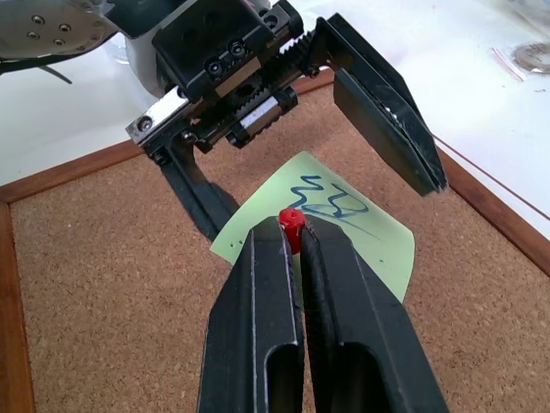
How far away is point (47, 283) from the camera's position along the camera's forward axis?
0.713 feet

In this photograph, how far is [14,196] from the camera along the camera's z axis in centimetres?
25.7

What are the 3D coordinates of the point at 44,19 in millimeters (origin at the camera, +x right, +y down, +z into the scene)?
(-119, -97, 189)

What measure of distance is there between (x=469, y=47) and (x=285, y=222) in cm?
37.0

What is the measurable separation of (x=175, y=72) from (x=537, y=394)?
209mm

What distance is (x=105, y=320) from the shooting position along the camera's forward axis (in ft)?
0.666

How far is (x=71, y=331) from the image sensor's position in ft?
0.655

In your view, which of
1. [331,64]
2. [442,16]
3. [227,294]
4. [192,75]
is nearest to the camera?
[227,294]

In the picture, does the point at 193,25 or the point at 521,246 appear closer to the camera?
the point at 193,25

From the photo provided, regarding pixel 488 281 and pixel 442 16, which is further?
pixel 442 16

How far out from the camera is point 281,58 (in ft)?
0.502

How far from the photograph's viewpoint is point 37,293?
0.213m

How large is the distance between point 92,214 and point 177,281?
3.23 inches

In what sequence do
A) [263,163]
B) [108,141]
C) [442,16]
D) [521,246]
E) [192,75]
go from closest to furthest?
1. [192,75]
2. [521,246]
3. [263,163]
4. [108,141]
5. [442,16]

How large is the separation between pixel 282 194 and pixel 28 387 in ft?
0.542

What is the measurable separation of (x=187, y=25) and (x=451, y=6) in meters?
0.396

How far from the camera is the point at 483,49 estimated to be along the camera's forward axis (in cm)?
37.0

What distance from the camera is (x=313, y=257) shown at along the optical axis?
7.8 cm

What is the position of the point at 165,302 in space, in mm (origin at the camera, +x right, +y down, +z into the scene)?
(-61, 53, 209)

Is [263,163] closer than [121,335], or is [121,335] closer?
[121,335]

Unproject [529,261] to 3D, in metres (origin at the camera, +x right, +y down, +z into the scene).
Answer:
(0.143, 0.031, 0.220)

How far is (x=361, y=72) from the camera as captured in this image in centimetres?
13.6

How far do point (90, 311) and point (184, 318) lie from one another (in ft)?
0.176
